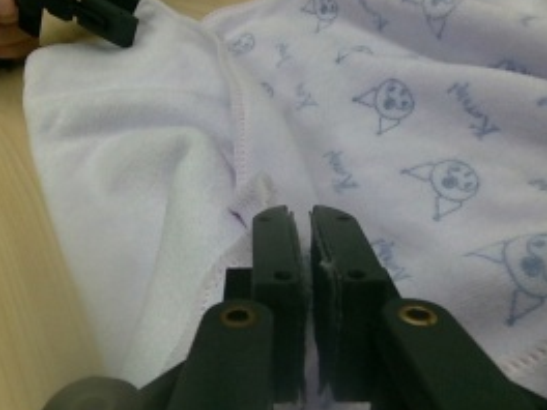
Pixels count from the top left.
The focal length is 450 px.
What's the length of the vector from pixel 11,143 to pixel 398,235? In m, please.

0.267

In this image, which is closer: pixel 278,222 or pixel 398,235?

pixel 278,222

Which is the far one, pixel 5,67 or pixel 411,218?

pixel 5,67

